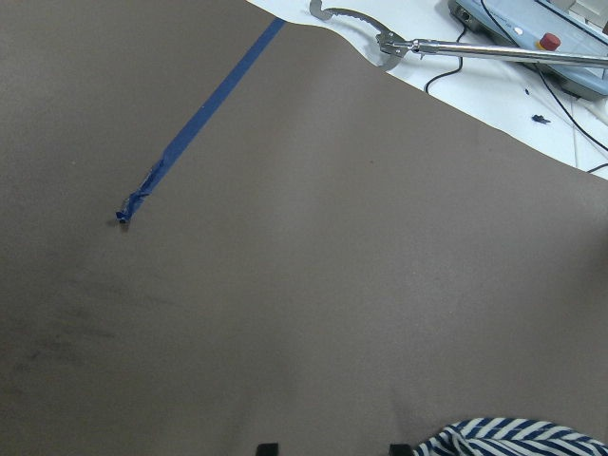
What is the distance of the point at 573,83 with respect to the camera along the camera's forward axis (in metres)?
0.688

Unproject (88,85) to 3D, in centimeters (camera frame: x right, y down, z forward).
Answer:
(-14.0, -9.4, 28.6)

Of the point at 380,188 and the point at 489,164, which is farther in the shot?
the point at 489,164

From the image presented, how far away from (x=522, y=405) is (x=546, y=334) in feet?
0.190

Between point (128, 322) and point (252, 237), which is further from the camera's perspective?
point (252, 237)

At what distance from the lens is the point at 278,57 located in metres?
0.361

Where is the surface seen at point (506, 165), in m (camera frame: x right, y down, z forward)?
(0.173, -0.055, 0.377)

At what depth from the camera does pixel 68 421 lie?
0.185m

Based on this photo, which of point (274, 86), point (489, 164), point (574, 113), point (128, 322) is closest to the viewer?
point (128, 322)

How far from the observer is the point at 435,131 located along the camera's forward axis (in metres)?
0.373

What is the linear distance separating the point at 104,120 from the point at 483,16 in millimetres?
644

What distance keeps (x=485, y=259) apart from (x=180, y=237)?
20.7 cm

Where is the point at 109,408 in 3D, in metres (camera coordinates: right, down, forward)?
(-0.085, 0.078, 0.193)

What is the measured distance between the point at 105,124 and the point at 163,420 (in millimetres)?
179

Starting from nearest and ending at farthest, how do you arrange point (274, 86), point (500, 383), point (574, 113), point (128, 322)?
point (128, 322), point (500, 383), point (274, 86), point (574, 113)

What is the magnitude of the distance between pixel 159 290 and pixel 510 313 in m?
0.221

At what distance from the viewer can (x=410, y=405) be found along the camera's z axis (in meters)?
0.234

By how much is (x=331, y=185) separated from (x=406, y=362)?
0.410ft

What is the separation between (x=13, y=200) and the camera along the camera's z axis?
9.04 inches

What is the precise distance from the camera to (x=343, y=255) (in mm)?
275

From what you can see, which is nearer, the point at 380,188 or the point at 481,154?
the point at 380,188

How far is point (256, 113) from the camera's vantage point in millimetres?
319

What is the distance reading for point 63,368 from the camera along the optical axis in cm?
19.5
